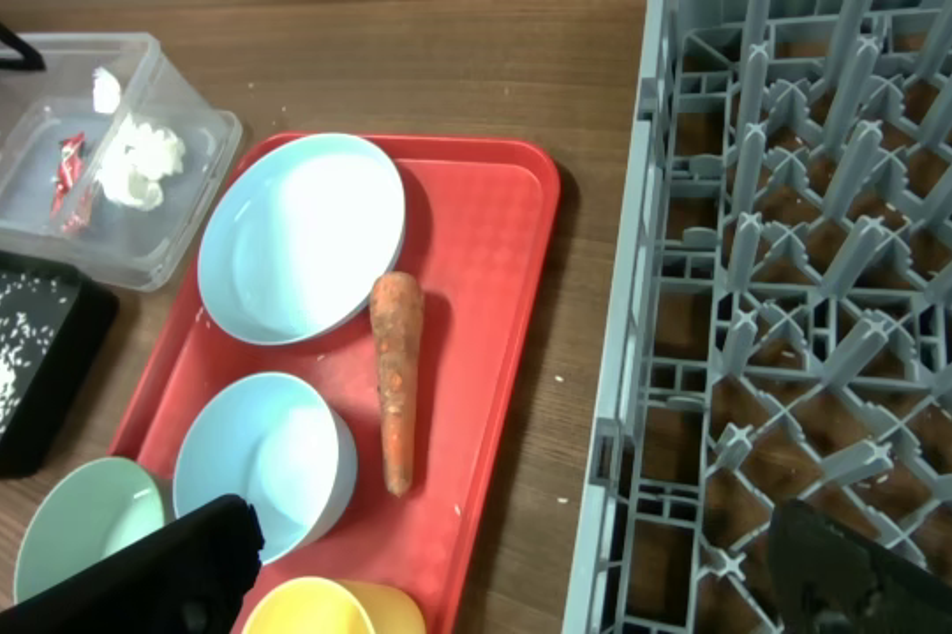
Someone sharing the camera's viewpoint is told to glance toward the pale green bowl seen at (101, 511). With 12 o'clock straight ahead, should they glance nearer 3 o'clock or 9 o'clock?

9 o'clock

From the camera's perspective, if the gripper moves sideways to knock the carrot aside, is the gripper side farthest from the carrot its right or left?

right

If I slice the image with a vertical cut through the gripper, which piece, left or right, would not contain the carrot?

right

